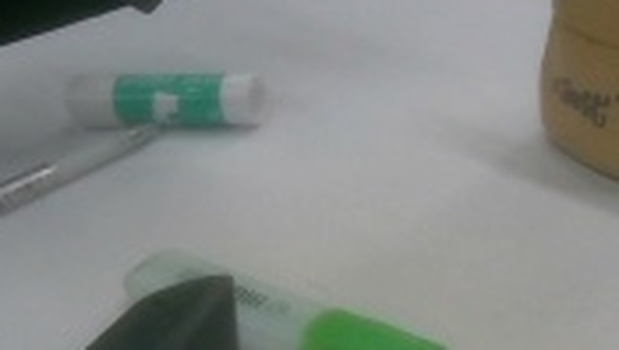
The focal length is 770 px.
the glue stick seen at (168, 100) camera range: 39.3 cm.
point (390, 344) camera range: 22.2 cm.
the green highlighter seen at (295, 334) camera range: 23.5 cm.
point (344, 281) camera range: 27.6 cm.
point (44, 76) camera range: 48.8 cm.
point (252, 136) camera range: 38.6 cm.
